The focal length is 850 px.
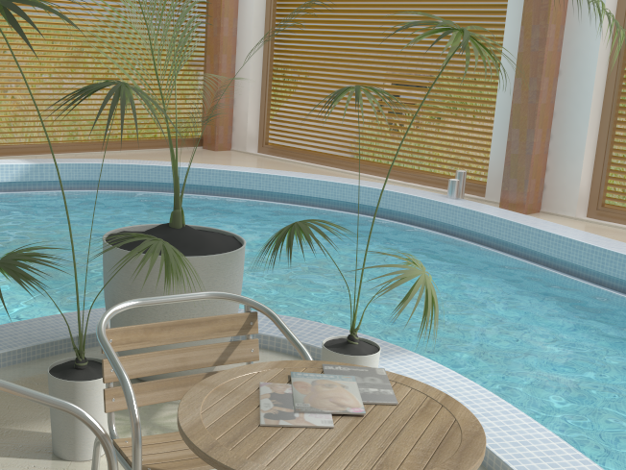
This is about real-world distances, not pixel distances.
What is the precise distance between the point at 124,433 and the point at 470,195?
6.98 meters

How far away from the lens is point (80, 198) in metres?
9.39

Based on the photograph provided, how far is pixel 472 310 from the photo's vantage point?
6.27 metres

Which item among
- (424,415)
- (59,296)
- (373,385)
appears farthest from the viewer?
(59,296)

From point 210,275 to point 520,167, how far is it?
571cm

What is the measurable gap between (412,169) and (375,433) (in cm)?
891

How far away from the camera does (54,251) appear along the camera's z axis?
705 cm

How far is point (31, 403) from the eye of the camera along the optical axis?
3.55 meters

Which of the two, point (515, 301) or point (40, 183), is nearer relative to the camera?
point (515, 301)

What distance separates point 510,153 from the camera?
8.80m

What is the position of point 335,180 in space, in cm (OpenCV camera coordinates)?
(25, -62, 969)

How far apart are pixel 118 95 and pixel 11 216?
6.00 meters

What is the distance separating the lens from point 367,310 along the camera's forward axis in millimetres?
6074

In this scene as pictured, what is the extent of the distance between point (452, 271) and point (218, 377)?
17.7 ft

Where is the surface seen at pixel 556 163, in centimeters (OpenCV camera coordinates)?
(243, -71, 879)

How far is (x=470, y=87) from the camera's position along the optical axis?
995cm

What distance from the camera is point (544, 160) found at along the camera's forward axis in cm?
881

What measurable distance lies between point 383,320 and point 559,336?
3.81ft

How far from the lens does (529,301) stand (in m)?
6.63

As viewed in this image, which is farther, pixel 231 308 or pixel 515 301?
pixel 515 301

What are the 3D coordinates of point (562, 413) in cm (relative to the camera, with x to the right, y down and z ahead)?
(130, 93, 457)

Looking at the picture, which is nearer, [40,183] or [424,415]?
[424,415]

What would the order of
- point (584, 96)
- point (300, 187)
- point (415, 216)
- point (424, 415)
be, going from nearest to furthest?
point (424, 415)
point (584, 96)
point (415, 216)
point (300, 187)
